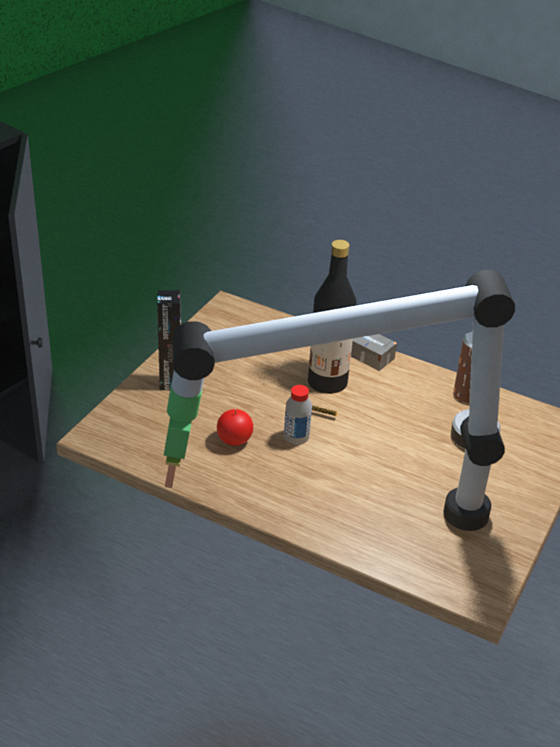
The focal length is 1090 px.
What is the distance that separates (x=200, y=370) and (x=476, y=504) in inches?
21.33

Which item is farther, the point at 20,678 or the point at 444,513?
the point at 20,678

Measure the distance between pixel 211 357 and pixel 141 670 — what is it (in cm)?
126.3

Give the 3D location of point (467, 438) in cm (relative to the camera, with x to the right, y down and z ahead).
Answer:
(28.8, 10.1, 168.5)

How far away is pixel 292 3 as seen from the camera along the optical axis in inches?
229.72

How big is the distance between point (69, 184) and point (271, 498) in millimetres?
2750

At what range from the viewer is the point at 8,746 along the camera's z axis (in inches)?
92.17

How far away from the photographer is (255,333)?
1.497 meters

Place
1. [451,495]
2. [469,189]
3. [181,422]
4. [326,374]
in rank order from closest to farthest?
[181,422] → [451,495] → [326,374] → [469,189]

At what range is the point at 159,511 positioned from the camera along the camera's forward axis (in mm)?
2909

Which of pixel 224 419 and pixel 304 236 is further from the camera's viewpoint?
pixel 304 236

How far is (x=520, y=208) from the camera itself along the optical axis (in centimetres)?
428.7

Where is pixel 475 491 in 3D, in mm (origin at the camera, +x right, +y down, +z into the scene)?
(311, 187, 1737)

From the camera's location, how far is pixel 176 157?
176.54 inches

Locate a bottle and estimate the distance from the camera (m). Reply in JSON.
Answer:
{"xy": [336, 354], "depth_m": 1.980}

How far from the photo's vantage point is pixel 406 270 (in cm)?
389.6

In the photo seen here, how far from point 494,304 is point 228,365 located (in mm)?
712

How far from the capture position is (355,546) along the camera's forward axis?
5.703 feet
